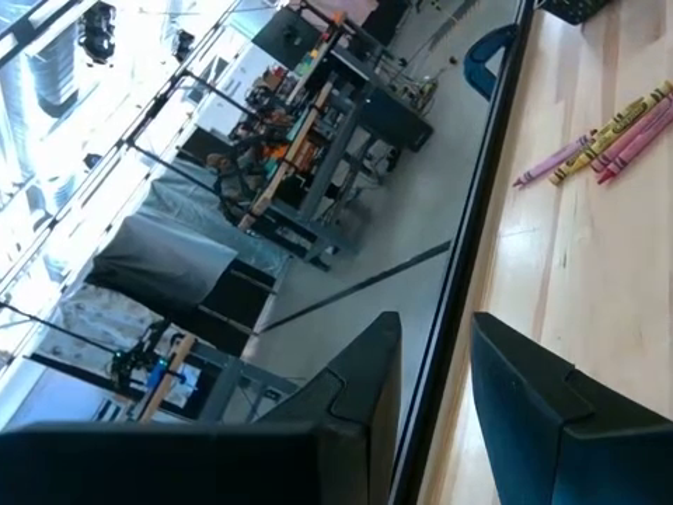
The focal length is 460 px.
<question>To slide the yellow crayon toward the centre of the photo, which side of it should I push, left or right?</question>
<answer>Right.</answer>
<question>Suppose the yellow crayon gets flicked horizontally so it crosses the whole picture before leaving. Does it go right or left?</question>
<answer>Left.</answer>
